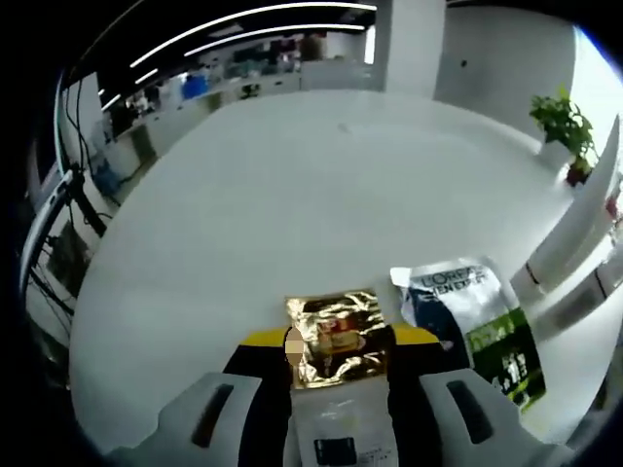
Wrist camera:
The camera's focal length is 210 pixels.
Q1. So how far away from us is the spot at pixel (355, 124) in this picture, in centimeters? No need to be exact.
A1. around 38 centimeters

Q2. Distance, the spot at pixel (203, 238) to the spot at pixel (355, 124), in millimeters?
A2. around 364 millimeters

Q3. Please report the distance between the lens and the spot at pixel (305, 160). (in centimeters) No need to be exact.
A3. around 27 centimeters

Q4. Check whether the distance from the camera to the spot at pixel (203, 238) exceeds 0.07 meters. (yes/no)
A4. yes

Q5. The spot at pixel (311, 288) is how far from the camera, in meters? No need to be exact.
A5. around 0.15 meters

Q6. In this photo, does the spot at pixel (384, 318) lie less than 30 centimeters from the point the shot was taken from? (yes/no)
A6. yes

